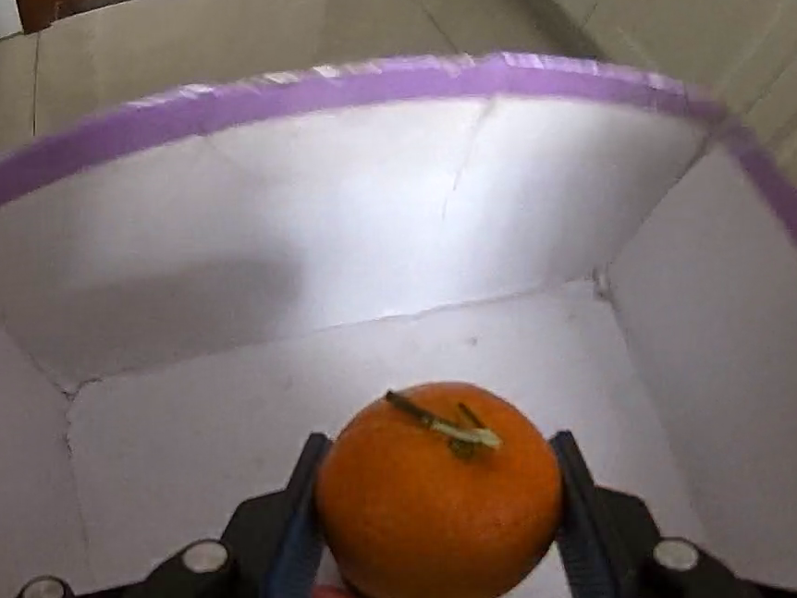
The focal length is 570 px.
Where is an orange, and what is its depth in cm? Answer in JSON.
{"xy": [433, 523], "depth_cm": 8.2}
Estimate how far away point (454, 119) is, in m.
0.156
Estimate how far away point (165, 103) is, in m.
0.115
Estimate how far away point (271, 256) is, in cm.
17.6
